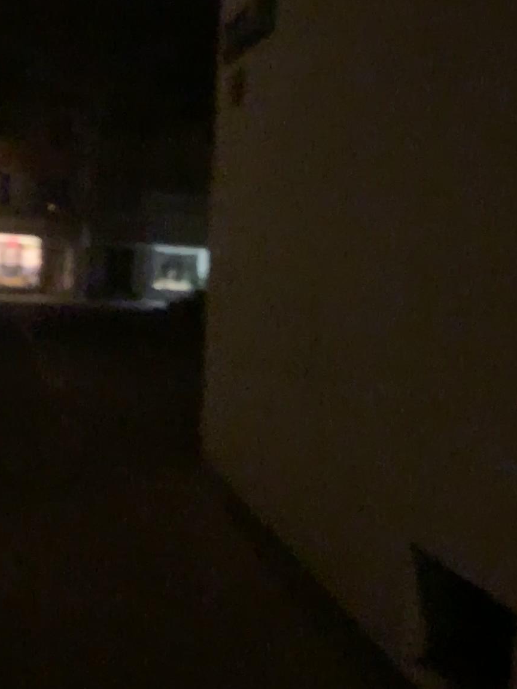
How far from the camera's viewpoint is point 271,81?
15.3 feet

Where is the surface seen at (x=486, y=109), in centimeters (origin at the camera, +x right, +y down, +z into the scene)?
(61, -63, 265)

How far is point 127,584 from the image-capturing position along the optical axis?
13.2 feet

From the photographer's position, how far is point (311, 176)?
13.2 ft

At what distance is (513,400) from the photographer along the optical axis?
244cm

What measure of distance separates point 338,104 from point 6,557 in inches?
95.2

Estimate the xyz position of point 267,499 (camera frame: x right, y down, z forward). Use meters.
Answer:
(0.04, 0.73, 4.53)

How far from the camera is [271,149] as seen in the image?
4621 millimetres

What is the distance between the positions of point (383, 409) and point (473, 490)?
2.16 feet

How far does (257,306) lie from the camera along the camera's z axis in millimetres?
4820

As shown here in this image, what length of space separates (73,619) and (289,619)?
83 centimetres

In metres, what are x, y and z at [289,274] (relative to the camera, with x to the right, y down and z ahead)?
(0.14, -0.31, 4.30)

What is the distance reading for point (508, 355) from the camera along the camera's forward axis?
2.47m

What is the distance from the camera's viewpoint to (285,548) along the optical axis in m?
4.30

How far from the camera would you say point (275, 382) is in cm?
445
